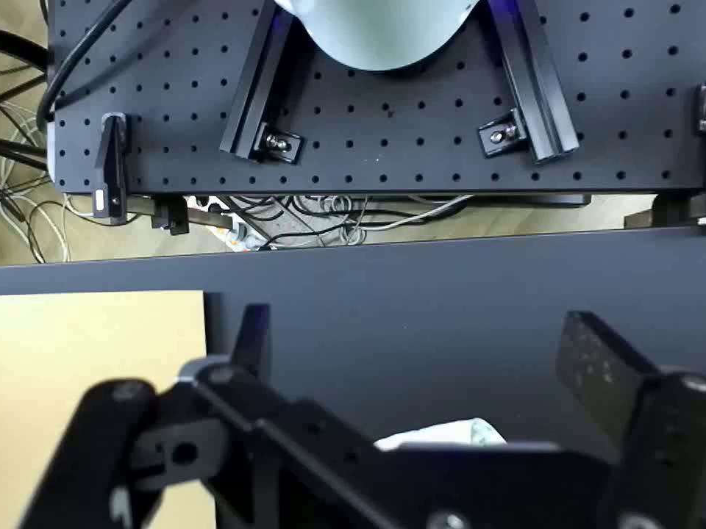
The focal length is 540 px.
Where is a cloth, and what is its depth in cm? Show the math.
Position in the image: (431, 435)
Edges: (388, 436), (496, 430)
Size in pixels = √((496 − 388)² + (436 − 430)²) = 108 px
Real size ≈ 9.1 cm
Distance = focal length × real size ÷ size in pixels = 540 × 9.1 ÷ 108 = 45.5 cm
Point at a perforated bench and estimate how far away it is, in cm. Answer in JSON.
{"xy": [387, 140], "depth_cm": 48.5}
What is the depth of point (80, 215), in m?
1.831
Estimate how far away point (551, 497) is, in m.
0.085
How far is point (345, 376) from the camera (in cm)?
49.1
